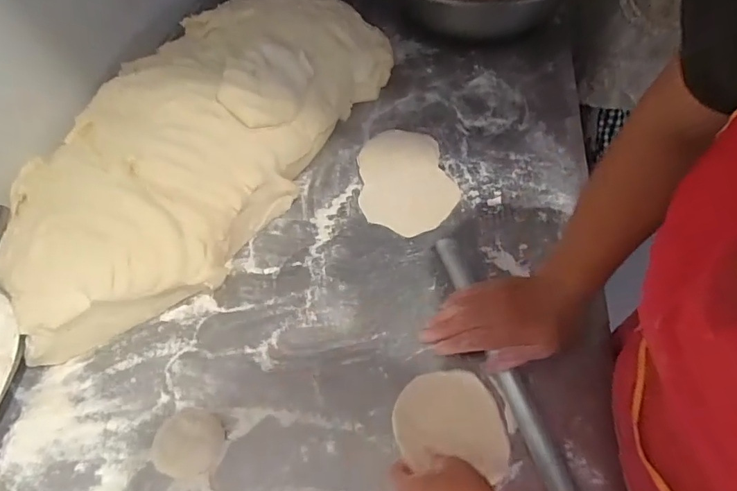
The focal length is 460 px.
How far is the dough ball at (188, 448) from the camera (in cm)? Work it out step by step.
Endpoints: (152, 443), (224, 443)
Physical size: about 7.1 cm
Size in pixels = 224 - 152 = 72 px
Distance from the camera = focal length * physical size / size in pixels = 460 * 7.1 / 72 = 45.4 cm
